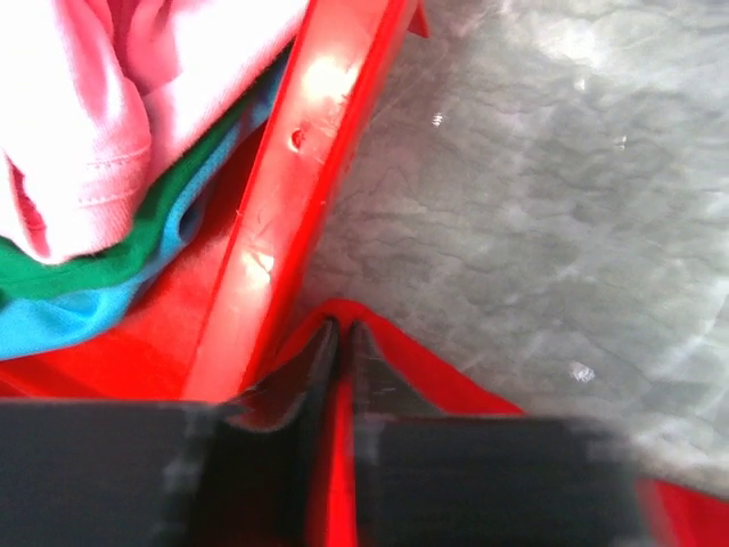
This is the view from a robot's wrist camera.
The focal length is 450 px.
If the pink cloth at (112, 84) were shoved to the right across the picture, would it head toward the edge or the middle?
The middle

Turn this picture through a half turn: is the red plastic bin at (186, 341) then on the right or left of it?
Right

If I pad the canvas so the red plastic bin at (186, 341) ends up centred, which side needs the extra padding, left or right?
Left

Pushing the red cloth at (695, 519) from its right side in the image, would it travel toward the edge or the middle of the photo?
The middle

